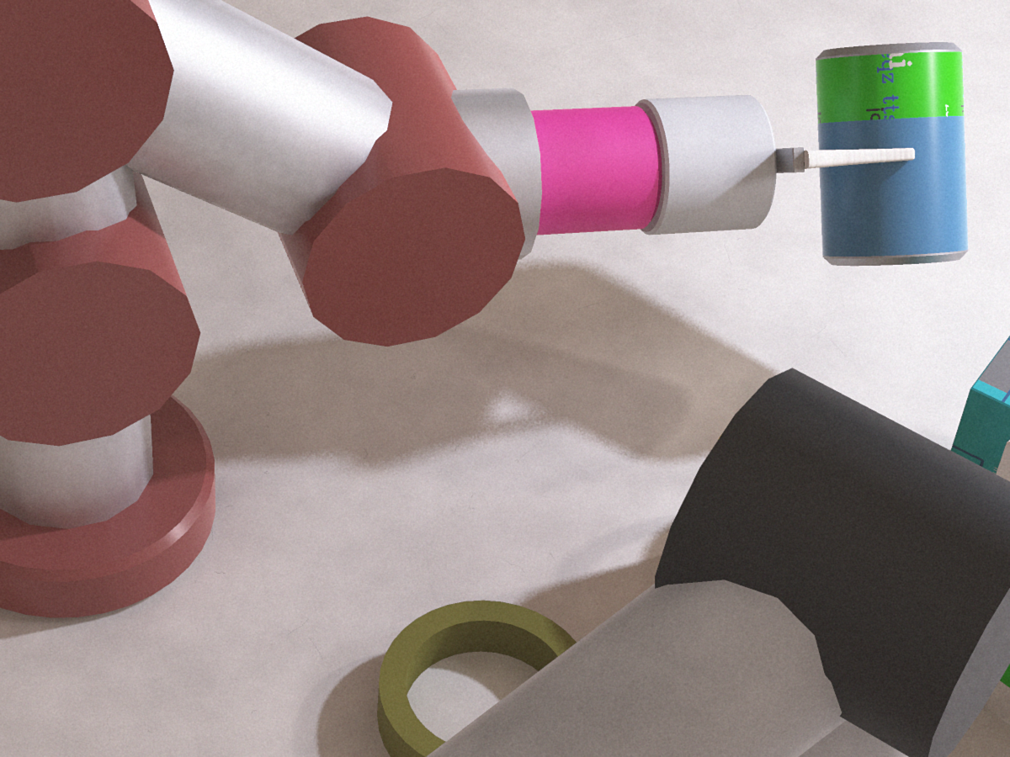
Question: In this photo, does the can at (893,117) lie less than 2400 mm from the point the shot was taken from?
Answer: yes

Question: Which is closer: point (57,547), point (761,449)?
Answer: point (761,449)

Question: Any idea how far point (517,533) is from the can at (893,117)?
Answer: 281 mm

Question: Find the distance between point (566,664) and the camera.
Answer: 588 mm

